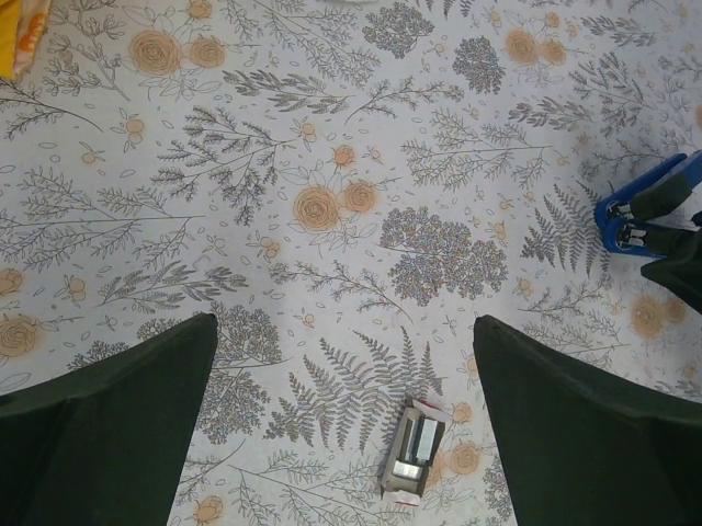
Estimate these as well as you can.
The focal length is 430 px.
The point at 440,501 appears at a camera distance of 36cm.
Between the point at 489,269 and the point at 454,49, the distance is 22cm.
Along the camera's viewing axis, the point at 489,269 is 40cm out.
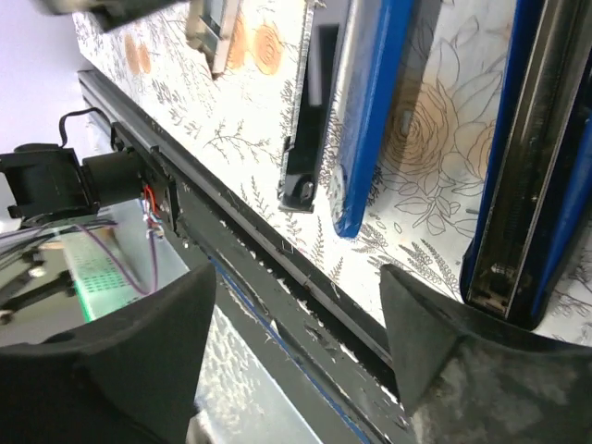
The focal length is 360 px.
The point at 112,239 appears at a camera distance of 87cm.
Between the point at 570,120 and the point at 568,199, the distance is 2cm.
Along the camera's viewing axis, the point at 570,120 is 9cm out.
